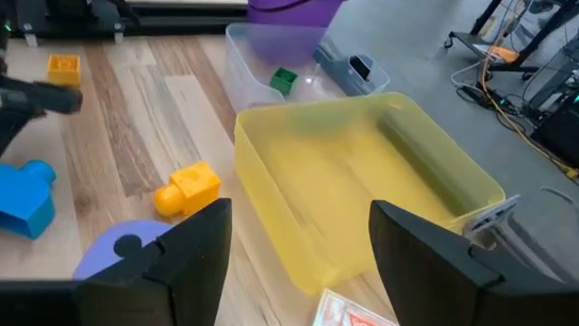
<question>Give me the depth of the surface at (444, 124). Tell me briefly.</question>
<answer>The camera sees the surface at (444, 124) at a depth of 229.1cm.</answer>
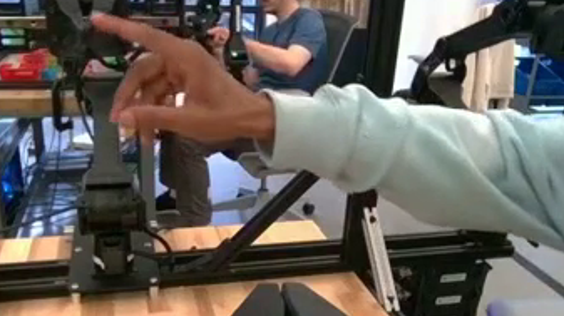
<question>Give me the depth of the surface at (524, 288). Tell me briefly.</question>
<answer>The camera sees the surface at (524, 288) at a depth of 244.3cm.</answer>
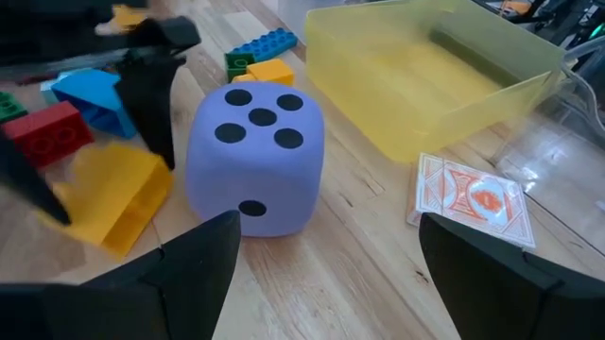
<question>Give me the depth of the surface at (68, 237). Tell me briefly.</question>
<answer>The camera sees the surface at (68, 237) at a depth of 20.0cm.</answer>
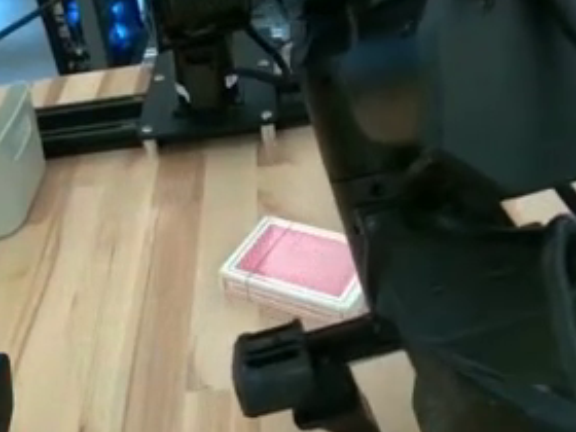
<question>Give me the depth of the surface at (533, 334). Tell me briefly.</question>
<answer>The camera sees the surface at (533, 334) at a depth of 20.8cm.</answer>
